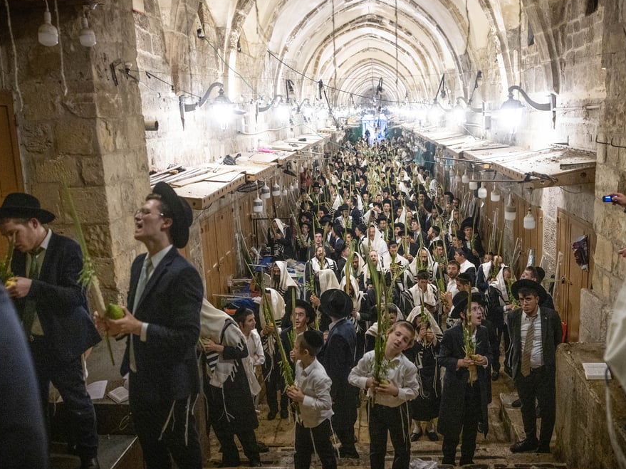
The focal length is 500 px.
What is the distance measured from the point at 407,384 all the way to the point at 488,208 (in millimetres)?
10967

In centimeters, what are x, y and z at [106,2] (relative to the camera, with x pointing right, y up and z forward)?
(-194, 220, 480)

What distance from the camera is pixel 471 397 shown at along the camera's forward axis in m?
4.51

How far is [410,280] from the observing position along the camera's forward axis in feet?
24.5

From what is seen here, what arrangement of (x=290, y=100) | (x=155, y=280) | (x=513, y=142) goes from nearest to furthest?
(x=155, y=280) < (x=513, y=142) < (x=290, y=100)

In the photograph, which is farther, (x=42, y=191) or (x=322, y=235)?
(x=322, y=235)

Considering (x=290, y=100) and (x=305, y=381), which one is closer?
(x=305, y=381)

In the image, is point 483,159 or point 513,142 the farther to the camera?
point 513,142

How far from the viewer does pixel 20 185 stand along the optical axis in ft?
16.0

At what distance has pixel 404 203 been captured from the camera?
12243 mm

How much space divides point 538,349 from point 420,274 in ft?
6.38

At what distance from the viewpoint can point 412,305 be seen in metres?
6.43

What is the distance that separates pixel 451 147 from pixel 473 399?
34.1ft

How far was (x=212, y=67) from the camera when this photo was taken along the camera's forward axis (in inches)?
405

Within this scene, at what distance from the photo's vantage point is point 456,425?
4.51m

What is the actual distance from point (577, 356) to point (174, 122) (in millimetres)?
6892

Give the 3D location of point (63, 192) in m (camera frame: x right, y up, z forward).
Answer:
(-2.37, 0.41, 4.94)

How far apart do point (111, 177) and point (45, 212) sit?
1829 mm

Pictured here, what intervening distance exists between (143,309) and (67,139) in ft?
9.64

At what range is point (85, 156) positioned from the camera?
4.79 meters

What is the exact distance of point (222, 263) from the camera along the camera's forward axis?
9.97 m

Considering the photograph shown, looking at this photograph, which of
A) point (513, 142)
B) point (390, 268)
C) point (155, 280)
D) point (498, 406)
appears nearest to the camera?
point (155, 280)

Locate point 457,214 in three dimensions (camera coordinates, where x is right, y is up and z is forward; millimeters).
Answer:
(3926, 544, 13272)
